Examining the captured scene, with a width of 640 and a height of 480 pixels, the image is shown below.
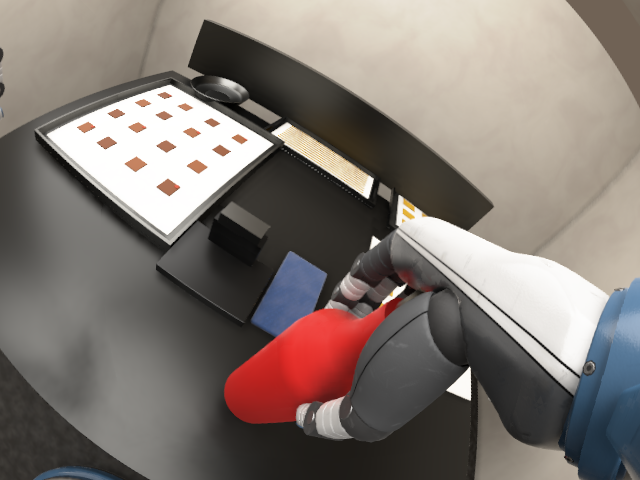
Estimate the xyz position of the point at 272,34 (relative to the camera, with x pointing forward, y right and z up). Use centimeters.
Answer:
(159.2, -33.8, 146.1)

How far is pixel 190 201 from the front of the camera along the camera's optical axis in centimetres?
65.4

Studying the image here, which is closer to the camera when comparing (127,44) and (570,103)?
(570,103)

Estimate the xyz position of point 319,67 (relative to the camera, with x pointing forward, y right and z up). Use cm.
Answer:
(168.0, -0.3, 119.4)

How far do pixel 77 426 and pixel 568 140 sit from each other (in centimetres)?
269.4

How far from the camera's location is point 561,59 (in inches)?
42.50

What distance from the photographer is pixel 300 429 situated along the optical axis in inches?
18.09

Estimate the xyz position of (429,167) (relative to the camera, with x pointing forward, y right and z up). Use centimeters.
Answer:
(119.1, 50.5, 33.4)

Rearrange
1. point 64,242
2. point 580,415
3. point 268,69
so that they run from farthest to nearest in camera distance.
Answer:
point 268,69 → point 64,242 → point 580,415

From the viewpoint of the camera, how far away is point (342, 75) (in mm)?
1678

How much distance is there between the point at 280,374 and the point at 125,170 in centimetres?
69.1

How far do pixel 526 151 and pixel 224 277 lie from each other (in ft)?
6.892

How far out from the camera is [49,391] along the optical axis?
0.259 meters

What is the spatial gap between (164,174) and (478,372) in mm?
784

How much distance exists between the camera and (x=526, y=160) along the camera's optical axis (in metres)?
1.605

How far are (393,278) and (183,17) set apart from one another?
8.505ft

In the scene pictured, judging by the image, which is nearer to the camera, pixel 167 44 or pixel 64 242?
pixel 64 242

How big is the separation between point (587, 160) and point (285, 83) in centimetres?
223.8

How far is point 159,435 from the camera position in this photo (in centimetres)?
33.1

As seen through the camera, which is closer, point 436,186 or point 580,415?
point 580,415

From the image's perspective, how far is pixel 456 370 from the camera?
0.088 m

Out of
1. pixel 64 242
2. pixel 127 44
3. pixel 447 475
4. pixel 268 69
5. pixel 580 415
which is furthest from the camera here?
pixel 127 44

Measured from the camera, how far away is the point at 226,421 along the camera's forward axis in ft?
1.336
